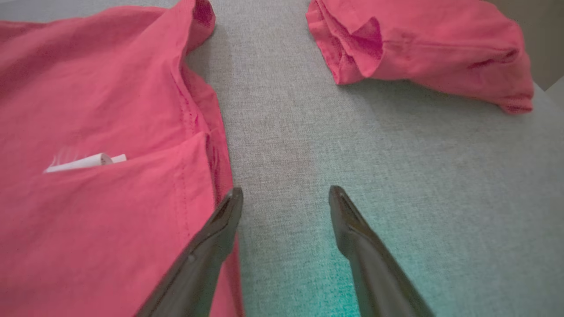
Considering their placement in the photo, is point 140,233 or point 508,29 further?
point 508,29

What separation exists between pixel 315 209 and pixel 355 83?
0.328ft

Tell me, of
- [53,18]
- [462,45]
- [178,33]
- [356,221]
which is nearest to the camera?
[356,221]

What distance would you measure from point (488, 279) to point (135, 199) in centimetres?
18.0

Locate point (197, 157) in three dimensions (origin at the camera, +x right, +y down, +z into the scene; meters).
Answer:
(-0.040, -0.009, 0.103)

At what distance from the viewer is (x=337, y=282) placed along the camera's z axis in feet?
0.333

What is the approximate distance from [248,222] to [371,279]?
0.063 metres

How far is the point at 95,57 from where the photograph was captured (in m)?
0.149

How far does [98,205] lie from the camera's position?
0.313 ft

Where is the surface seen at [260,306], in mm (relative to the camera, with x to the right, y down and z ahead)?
(-10, 58, 96)

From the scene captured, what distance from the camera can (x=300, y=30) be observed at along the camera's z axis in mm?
185

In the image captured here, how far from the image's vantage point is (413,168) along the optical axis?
0.424 feet

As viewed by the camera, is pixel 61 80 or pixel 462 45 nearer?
pixel 462 45

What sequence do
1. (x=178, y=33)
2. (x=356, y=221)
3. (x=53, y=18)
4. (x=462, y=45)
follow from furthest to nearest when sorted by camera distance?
1. (x=53, y=18)
2. (x=178, y=33)
3. (x=462, y=45)
4. (x=356, y=221)

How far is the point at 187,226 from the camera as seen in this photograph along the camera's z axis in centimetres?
9.7

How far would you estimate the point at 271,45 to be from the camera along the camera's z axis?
0.561 feet

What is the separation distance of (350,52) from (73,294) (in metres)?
0.189

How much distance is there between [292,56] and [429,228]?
0.150 m

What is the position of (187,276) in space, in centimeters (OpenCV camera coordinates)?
(-2.7, 2.9, 6.2)

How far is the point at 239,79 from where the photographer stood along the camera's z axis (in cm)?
15.1

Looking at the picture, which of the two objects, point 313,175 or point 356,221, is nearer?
point 356,221

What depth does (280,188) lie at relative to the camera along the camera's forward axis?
118 mm

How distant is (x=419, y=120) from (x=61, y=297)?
0.704 ft
